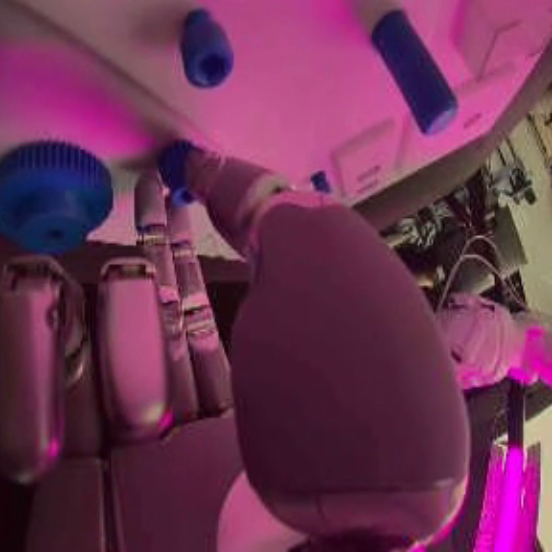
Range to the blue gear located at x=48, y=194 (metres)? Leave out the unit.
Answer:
0.090
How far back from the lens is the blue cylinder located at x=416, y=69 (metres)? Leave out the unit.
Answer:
0.067
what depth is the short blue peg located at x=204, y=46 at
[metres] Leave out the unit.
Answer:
0.054
